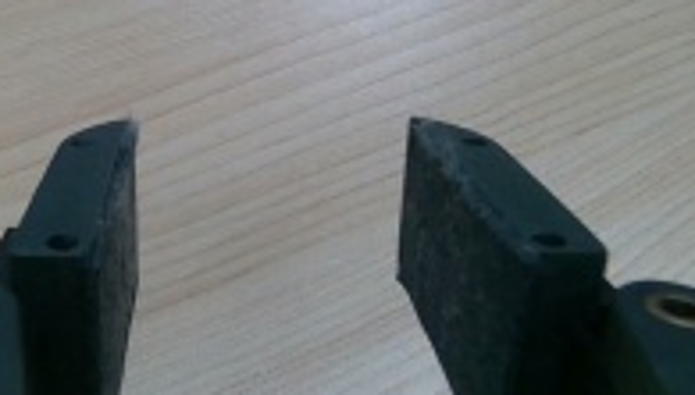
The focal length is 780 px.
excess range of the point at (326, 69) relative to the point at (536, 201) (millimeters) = 164
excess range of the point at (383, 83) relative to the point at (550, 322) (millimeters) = 169
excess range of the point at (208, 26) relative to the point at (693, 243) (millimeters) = 44
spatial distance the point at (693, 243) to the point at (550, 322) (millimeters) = 154
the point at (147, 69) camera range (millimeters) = 248
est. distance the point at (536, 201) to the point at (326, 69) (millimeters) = 171
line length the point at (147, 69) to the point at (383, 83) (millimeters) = 77
